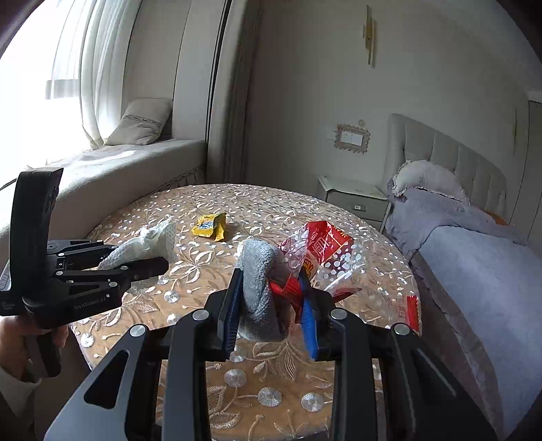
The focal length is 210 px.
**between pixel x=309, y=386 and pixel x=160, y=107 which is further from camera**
pixel x=160, y=107

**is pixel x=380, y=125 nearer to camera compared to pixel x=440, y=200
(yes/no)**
No.

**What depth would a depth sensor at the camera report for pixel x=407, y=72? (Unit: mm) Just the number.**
1122

